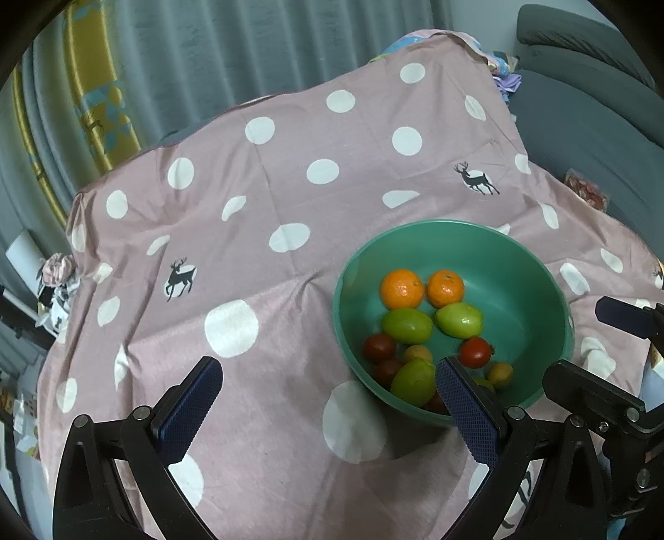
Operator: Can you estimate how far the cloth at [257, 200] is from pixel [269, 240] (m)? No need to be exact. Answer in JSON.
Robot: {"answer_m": 0.13}
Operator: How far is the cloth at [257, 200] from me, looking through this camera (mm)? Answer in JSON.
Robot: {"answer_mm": 477}
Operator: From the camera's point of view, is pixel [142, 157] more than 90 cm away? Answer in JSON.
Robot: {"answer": false}
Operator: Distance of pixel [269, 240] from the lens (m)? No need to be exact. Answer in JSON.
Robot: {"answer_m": 0.40}
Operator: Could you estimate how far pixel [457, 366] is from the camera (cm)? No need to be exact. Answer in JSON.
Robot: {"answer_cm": 9}
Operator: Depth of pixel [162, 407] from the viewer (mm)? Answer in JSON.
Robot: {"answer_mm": 66}
